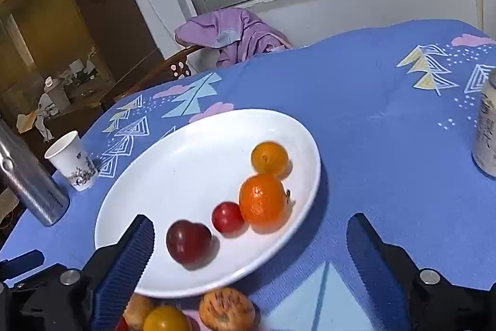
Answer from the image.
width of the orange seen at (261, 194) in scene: 3.9cm
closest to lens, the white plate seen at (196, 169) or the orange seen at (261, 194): the orange
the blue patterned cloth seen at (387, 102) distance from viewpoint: 34.3cm
